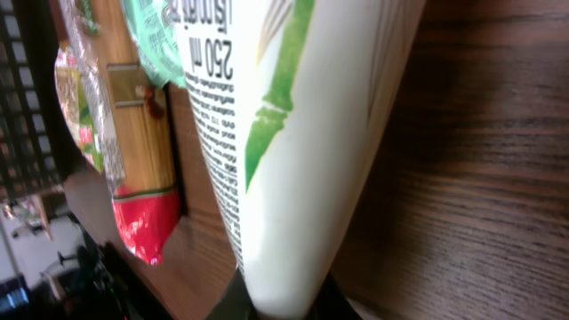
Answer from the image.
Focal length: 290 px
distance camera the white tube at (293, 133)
0.045 meters
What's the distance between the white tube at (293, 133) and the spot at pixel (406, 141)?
0.084 meters
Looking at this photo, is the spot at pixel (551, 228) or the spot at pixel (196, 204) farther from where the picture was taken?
the spot at pixel (196, 204)
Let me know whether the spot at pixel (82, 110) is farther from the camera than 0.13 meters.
yes
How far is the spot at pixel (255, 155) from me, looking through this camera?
0.047 meters
